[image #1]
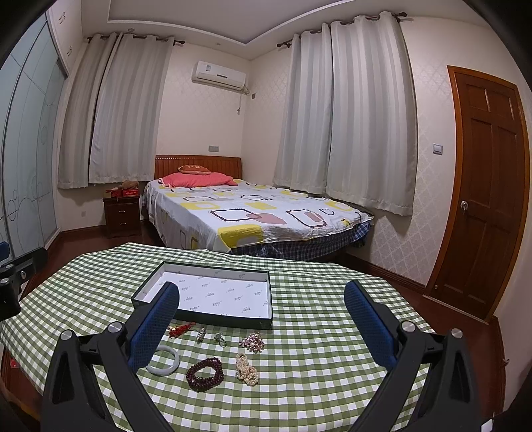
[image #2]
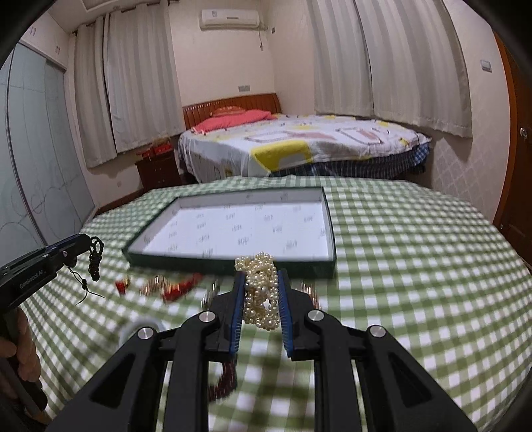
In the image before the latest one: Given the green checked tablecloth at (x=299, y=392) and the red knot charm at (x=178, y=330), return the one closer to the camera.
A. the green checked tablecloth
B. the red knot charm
A. the green checked tablecloth
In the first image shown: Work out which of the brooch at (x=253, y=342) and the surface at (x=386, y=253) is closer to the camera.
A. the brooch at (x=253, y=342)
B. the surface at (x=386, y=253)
A. the brooch at (x=253, y=342)
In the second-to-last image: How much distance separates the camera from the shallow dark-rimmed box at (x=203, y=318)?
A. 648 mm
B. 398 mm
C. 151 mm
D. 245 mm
B. 398 mm
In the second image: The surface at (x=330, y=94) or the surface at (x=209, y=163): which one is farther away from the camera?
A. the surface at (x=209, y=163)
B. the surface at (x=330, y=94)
B. the surface at (x=330, y=94)
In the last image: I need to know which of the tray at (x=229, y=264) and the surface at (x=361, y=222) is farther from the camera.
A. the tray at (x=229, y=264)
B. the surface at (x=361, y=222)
B. the surface at (x=361, y=222)
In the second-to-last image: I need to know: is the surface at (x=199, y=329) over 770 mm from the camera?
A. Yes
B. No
B. No
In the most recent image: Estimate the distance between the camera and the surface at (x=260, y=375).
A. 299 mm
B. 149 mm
B. 149 mm
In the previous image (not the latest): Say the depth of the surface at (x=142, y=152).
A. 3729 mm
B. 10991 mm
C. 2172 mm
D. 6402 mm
C. 2172 mm
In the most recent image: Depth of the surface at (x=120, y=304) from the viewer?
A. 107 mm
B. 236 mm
B. 236 mm
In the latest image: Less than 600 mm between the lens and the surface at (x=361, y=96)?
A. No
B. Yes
A. No
